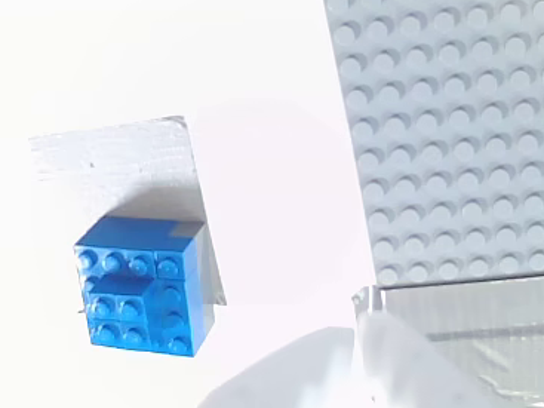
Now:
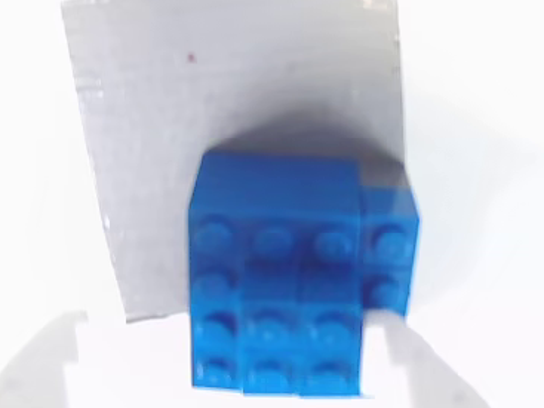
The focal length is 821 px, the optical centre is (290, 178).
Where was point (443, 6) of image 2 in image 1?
[214, 135]
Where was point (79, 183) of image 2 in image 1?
[45, 230]
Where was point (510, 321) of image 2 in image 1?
[290, 324]
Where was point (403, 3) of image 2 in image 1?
[192, 134]
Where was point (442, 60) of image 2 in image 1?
[217, 165]
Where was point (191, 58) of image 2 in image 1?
[92, 165]
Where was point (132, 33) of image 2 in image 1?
[62, 151]
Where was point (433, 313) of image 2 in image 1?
[240, 315]
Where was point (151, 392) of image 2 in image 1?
[93, 355]
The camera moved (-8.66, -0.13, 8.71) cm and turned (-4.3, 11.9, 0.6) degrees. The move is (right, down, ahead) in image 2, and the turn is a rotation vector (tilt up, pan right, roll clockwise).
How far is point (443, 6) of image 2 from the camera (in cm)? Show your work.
In image 1: (214, 135)
Lens distortion: too large to triangulate
Depth ≈ 11.7 cm
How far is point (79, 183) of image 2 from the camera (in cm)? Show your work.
In image 1: (45, 230)
Lens distortion: too large to triangulate
Depth ≈ 13.0 cm
